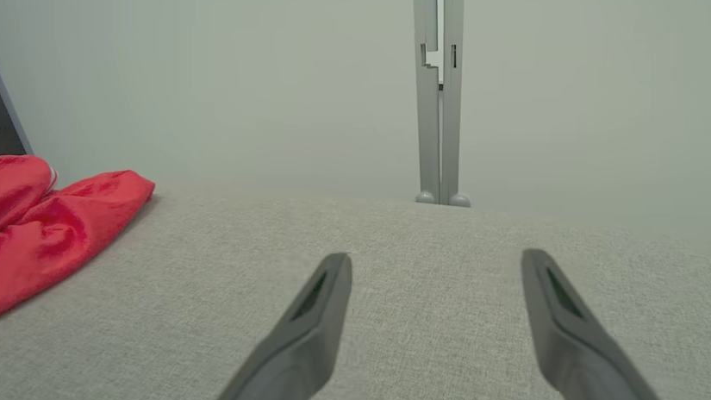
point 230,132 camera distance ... 93.2 centimetres
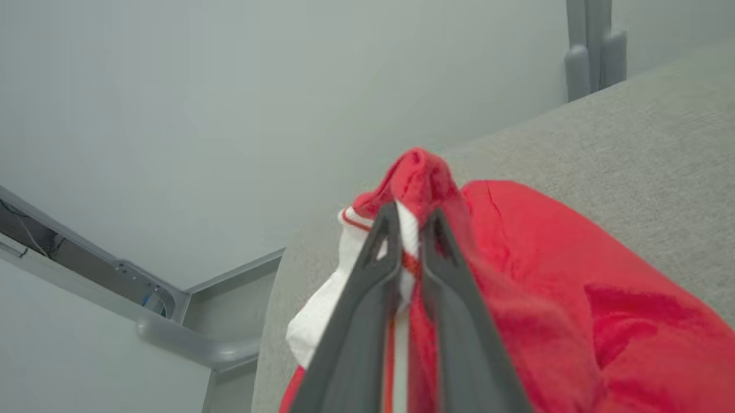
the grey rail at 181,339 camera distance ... 62.4 centimetres
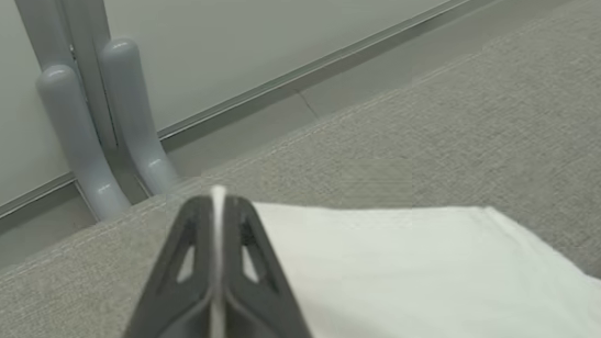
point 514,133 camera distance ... 33.1 centimetres
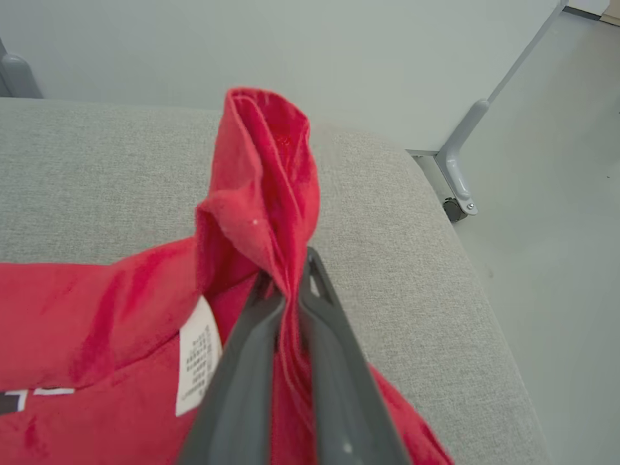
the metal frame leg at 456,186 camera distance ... 87.0 centimetres
